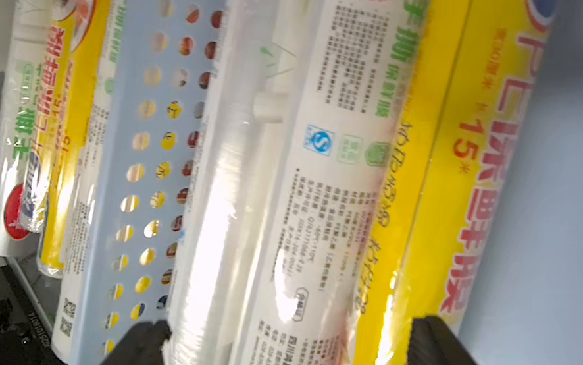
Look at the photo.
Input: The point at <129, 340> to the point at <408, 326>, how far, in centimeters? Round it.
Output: I get 10 cm.
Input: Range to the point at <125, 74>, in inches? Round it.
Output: It's about 7 in away.
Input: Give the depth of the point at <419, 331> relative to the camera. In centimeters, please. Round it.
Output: Somewhere near 9 cm.
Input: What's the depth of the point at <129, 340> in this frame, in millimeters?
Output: Close to 92 mm.
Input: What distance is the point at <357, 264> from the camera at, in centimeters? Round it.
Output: 18 cm, roughly.
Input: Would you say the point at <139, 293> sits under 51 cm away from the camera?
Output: yes
